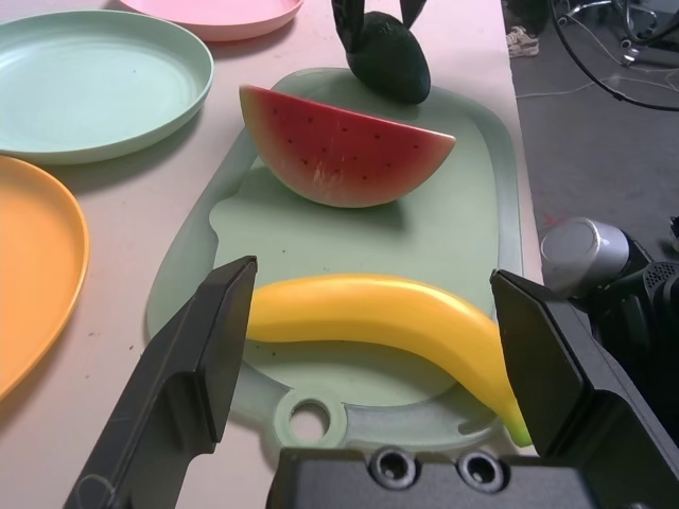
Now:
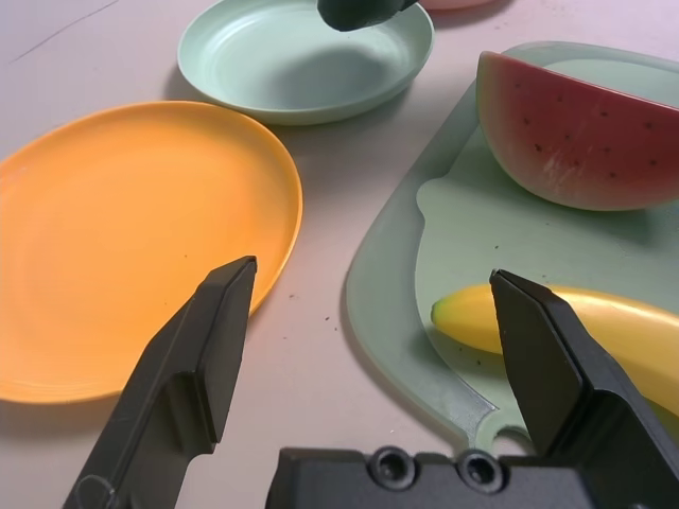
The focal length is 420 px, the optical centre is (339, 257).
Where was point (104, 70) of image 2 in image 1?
out of view
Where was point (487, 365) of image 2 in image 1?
[282, 354]
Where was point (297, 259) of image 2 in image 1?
[93, 296]
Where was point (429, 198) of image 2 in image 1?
[221, 217]
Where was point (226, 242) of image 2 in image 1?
[6, 293]
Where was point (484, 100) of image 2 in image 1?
[250, 125]
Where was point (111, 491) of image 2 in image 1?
on the gripper
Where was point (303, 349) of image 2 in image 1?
[107, 384]
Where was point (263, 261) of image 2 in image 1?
[52, 305]
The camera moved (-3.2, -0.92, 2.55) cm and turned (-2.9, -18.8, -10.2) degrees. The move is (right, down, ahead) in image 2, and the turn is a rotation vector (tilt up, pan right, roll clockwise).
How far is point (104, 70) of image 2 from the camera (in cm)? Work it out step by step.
Match in image 1: out of view, so can't triangulate
Depth by eye ≈ 36.6 cm
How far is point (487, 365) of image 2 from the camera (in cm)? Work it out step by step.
Match in image 1: (282, 354)
Lens distortion: small
Corrected for the turn = (282, 354) rotated by (2.9, 18.8, 10.2) degrees = (406, 333)
Parallax in x = 406 - 487 = -81 px
Pixels from centre = 406 - 339 = 67 px
Depth = (focal length × move right - pixels from centre × move ahead) / parallax = (420 × (-3.2) - 67 × 2.55) / (-81) = (-1344 - 170.85) / (-81) = -1514.85 / (-81) = 18.7 cm
